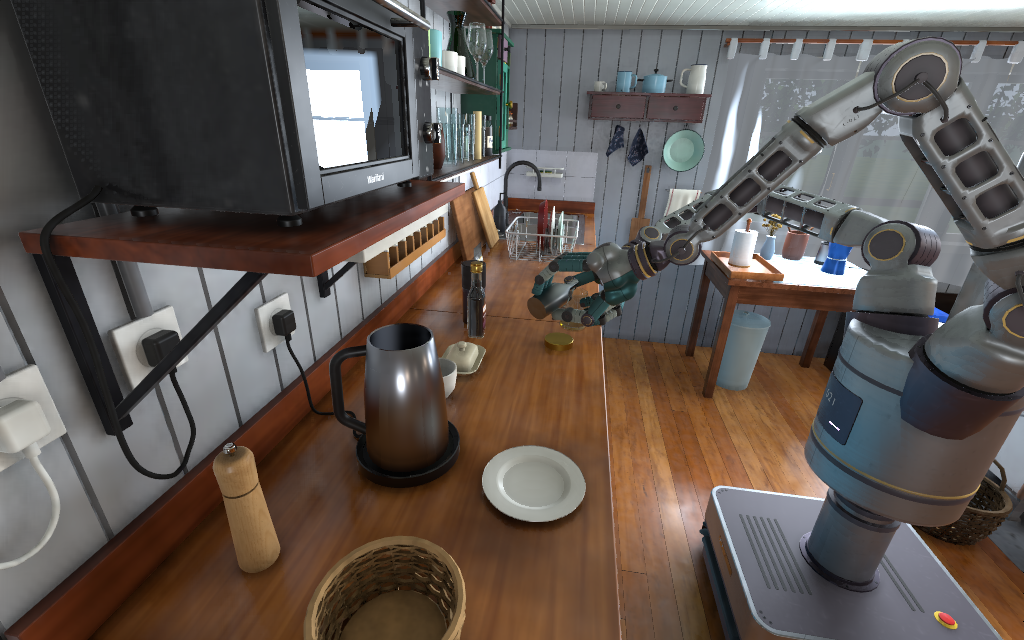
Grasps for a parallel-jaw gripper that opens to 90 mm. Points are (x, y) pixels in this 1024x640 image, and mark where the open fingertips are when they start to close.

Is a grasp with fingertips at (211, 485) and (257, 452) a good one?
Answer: Yes

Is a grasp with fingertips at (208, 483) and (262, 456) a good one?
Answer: Yes

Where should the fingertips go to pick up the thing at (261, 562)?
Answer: [[204, 479], [263, 458]]

